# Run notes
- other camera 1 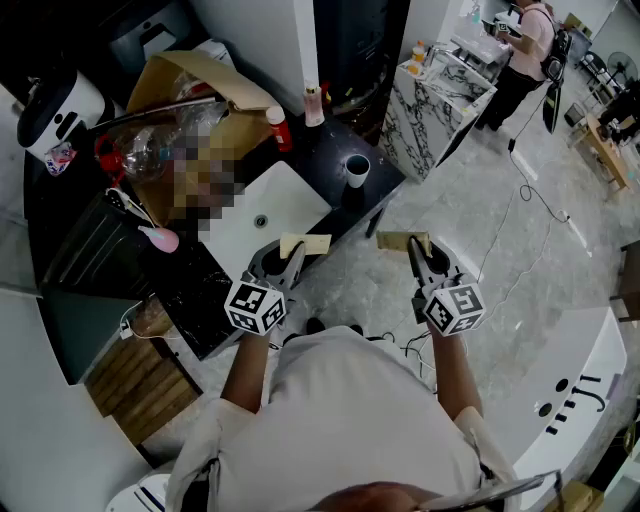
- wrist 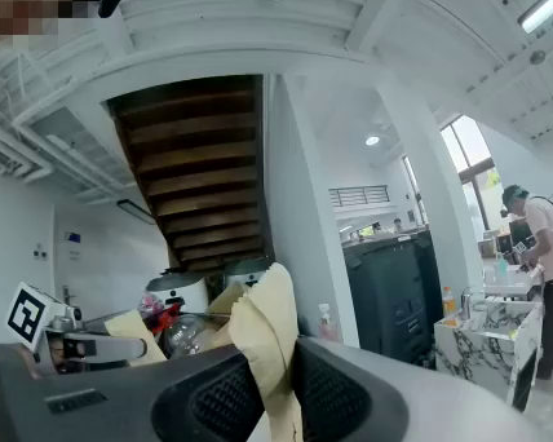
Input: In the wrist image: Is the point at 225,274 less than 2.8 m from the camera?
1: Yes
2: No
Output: 1: Yes
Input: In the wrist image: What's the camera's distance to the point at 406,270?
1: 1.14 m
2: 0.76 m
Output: 1: 1.14 m
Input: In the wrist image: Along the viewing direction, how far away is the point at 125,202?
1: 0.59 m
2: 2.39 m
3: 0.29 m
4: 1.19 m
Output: 2: 2.39 m
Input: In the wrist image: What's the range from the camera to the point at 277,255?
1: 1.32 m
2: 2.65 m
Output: 2: 2.65 m
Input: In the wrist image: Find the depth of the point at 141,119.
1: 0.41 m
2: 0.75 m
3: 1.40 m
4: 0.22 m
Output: 3: 1.40 m
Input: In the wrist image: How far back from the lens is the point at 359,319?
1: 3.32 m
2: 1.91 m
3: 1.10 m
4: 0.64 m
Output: 3: 1.10 m
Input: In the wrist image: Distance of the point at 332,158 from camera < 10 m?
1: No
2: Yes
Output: 2: Yes
